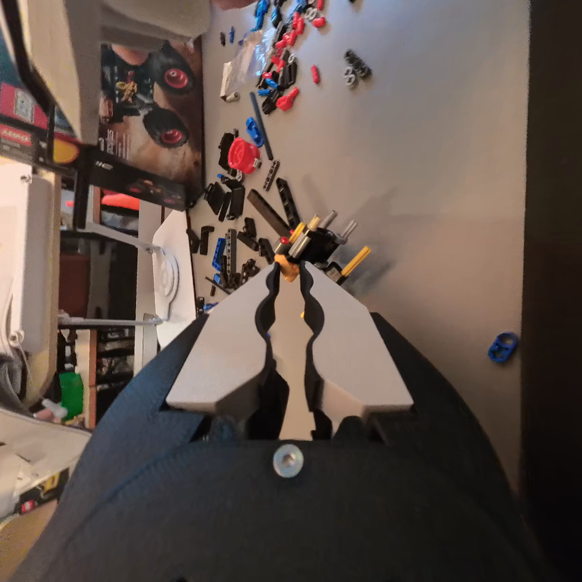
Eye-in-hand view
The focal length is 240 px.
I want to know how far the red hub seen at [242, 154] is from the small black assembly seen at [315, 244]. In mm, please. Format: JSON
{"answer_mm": 169}

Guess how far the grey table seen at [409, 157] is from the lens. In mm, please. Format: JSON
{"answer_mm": 156}

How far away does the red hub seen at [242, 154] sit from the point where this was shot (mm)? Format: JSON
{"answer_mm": 252}

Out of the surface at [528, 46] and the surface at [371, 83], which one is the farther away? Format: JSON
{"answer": "surface at [371, 83]"}

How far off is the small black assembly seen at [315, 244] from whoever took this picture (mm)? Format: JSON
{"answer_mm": 144}

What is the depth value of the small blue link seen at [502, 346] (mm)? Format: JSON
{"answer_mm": 119}

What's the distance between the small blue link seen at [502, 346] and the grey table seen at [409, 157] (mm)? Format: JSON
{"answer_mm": 121}

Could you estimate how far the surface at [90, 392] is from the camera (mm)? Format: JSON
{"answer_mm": 1381}

